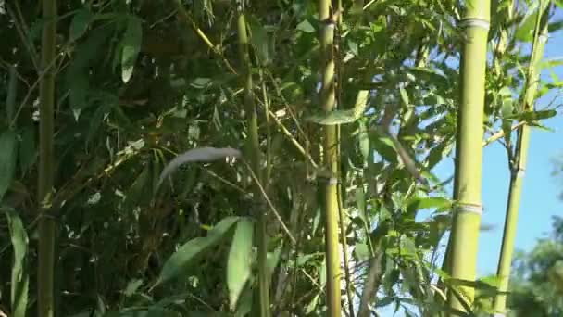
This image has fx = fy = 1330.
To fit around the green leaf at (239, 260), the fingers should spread 0.03 m.
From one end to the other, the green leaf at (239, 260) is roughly 0.14 m.
